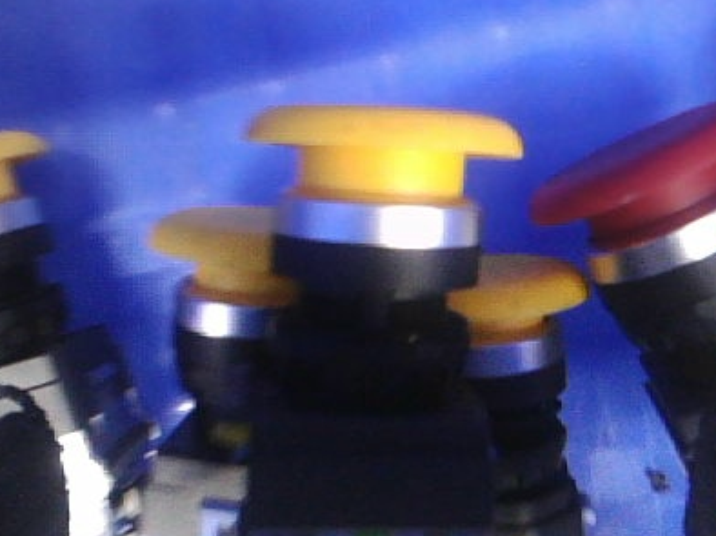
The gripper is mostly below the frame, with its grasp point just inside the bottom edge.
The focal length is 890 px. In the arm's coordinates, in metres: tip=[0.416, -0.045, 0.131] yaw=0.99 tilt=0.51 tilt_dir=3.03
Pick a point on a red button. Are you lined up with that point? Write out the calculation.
Red button: pixel (646, 186)
Where the gripper would land: (363, 522)
Gap right in the image: about 0.036 m
Gap up in the image: about 0.047 m
Image right, in the arm's axes = (cos(yaw), sin(yaw)) = (cos(0.99), sin(0.99)) = (0.549, 0.836)
Image up, in the arm's axes = (-sin(yaw), cos(yaw)) = (-0.836, 0.549)
Move = gap right * image right + gap up * image up = 0.036 * (0.549, 0.836) + 0.047 * (-0.836, 0.549) = (-0.020, 0.056) m
New position = tip + move = (0.416, -0.045) + (-0.020, 0.056) = (0.396, 0.011) m
Length of the move = sqrt((-0.020)^2 + 0.056^2) = 0.059 m
Lined up (within 0.02 m)? 0.059 >= 0.02, so no
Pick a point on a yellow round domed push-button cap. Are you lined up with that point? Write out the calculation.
Yellow round domed push-button cap: pixel (362, 151)
Where the gripper would land: (363, 522)
Gap right in the image: about 0.001 m
Gap up in the image: about 0.047 m
Image right, in the arm's axes = (cos(yaw), sin(yaw)) = (cos(0.99), sin(0.99)) = (0.549, 0.836)
Image up, in the arm's axes = (-sin(yaw), cos(yaw)) = (-0.836, 0.549)
Move = gap right * image right + gap up * image up = 0.001 * (0.549, 0.836) + 0.047 * (-0.836, 0.549) = (-0.039, 0.027) m
New position = tip + move = (0.416, -0.045) + (-0.039, 0.027) = (0.377, -0.018) m
Length of the move = sqrt((-0.039)^2 + 0.027^2) = 0.047 m
Lined up (within 0.02 m)? 0.047 >= 0.02, so no
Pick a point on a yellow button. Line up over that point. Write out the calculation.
Yellow button: pixel (226, 240)
Where the gripper would land: (363, 522)
Gap right in the image: about -0.025 m
Gap up in the image: about 0.038 m
Image right, in the arm's axes = (cos(yaw), sin(yaw)) = (cos(0.99), sin(0.99)) = (0.549, 0.836)
Image up, in the arm's axes = (-sin(yaw), cos(yaw)) = (-0.836, 0.549)
Move = gap right * image right + gap up * image up = -0.025 * (0.549, 0.836) + 0.038 * (-0.836, 0.549) = (-0.045, 0.000) m
New position = tip + move = (0.416, -0.045) + (-0.045, 0.000) = (0.371, -0.045) m
Length of the move = sqrt((-0.045)^2 + 0.000^2) = 0.045 m
Lined up before moving (within 0.02 m)? 0.045 >= 0.02, so no
